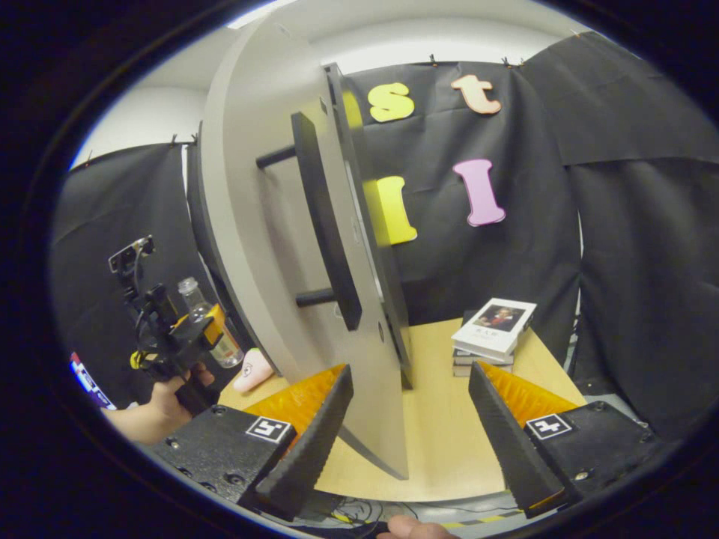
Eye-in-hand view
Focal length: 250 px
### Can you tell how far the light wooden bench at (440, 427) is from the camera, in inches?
14.9 inches

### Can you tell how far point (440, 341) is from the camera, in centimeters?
66.1 centimeters

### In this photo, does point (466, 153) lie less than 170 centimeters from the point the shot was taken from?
Yes

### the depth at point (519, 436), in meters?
0.052 meters

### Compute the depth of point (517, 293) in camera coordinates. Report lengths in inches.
30.4 inches

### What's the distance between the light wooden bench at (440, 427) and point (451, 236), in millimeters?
696 millimeters

